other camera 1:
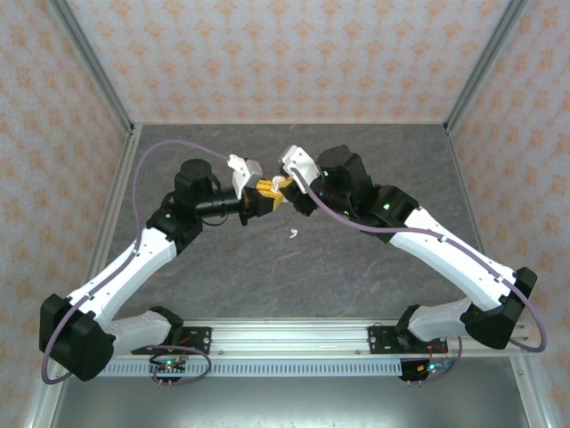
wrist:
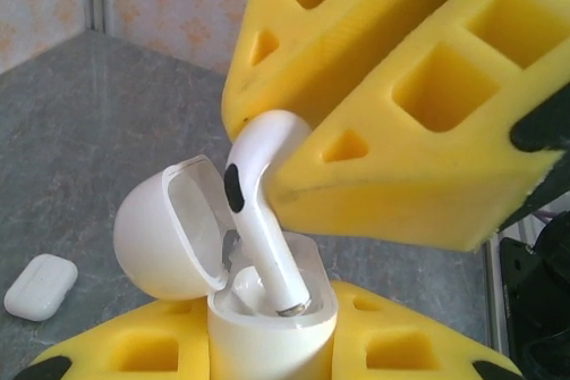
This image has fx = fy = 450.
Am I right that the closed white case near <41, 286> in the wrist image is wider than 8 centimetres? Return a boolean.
False
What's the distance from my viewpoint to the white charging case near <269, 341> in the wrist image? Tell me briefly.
I'd estimate 6.2 centimetres.
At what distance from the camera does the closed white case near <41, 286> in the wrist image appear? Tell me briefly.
About 38.1 centimetres.
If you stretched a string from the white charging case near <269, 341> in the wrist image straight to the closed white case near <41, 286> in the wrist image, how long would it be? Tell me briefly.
My estimate is 38.4 centimetres.
